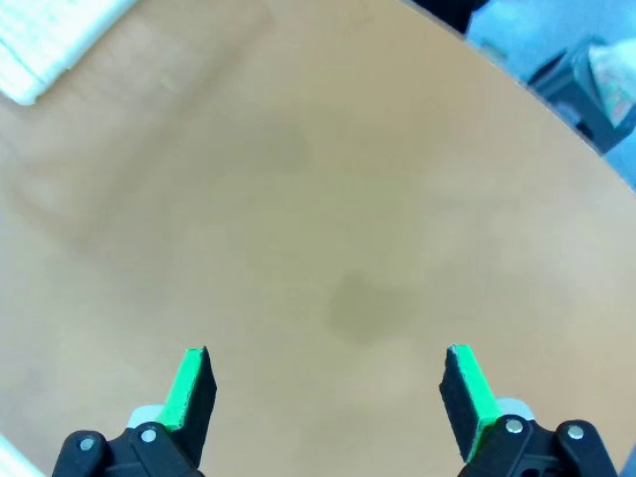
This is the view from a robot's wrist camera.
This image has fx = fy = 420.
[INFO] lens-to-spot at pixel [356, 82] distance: 36.2 cm
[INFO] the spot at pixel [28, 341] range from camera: 29.7 cm
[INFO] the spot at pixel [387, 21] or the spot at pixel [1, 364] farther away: the spot at pixel [387, 21]
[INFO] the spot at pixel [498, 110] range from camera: 37.1 cm
